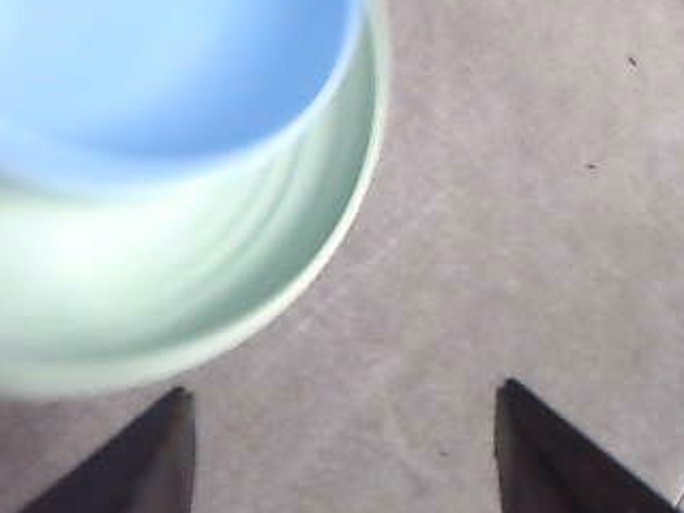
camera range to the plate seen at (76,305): 9.1 in
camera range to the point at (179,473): 4.5 in
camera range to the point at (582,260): 16.1 in
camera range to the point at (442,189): 15.4 in
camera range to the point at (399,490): 12.9 in
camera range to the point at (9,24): 9.5 in
